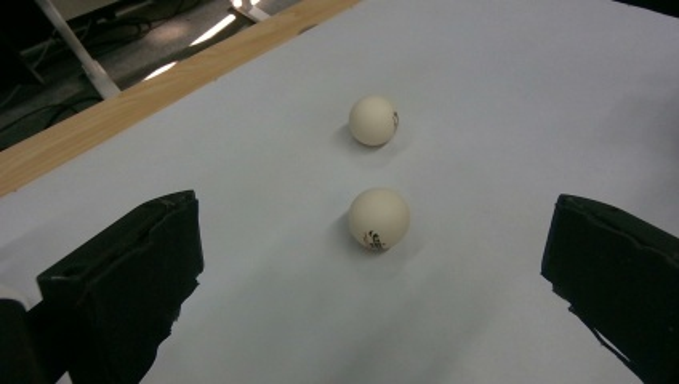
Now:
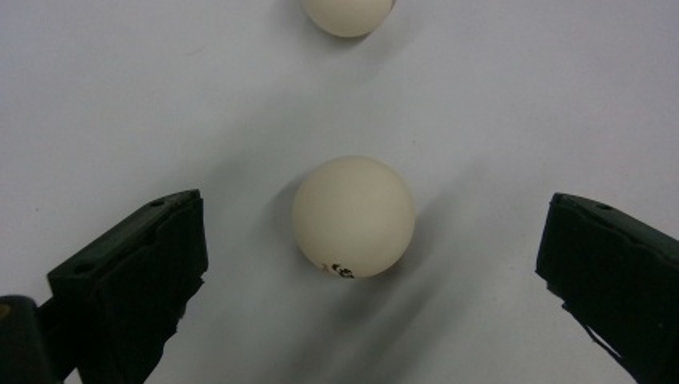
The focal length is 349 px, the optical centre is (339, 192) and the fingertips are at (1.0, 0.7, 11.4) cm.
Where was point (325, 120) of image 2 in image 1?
[361, 185]
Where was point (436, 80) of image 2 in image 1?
[424, 164]
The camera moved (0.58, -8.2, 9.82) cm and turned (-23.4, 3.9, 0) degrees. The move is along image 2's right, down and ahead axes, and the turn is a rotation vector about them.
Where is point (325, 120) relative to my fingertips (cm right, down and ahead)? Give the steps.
Same point in image 1: (361, 185)
Lens distortion: small
Corrected for the turn = (361, 185) rotated by (23.4, -3.9, 0) degrees = (338, 33)
Parallax in y = 33 - 120 = -87 px
Pixels from centre = 33 - 192 = -159 px
Depth = (focal length · move down - pixels from centre · move ahead) / parallax = (349 · (-8.2) - (-159) · 9.82) / (-87) = (-2861.8 - (-1561.38)) / (-87) = -1300.42 / (-87) = 14.9 cm
Right of the camera = (x - centre x) · depth / focal length = (325 - 339) · 14.9 / 349 = -0.6 cm
Down from the camera = (y - centre y) · depth / focal length = (120 - 192) · 14.9 / 349 = -3.1 cm
From the fingertips = (right, down, depth) - fingertips = (-0.6, -3.1, 14.9) - (1.0, 0.7, 11.4) = (-1.6, -3.8, 3.5) cm
Would the fingertips close on that exact spot? no
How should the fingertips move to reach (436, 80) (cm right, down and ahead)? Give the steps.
Same point in image 1: (424, 164)
Lens distortion: small
Corrected for the turn = (424, 164) rotated by (23.4, -3.9, 0) degrees = (408, 8)
Parallax in y = 8 - 80 = -72 px
Pixels from centre = 8 - 192 = -184 px
Depth = (focal length · move down - pixels from centre · move ahead) / parallax = (349 · (-8.2) - (-184) · 9.82) / (-72) = (-2861.8 - (-1806.88)) / (-72) = -1054.92 / (-72) = 14.7 cm
Right of the camera = (x - centre x) · depth / focal length = (436 - 339) · 14.7 / 349 = 4.1 cm
Down from the camera = (y - centre y) · depth / focal length = (80 - 192) · 14.7 / 349 = -4.7 cm
From the fingertips = (right, down, depth) - fingertips = (4.1, -4.7, 14.7) - (1.0, 0.7, 11.4) = (3.1, -5.4, 3.3) cm
Would the fingertips close on that exact spot? no
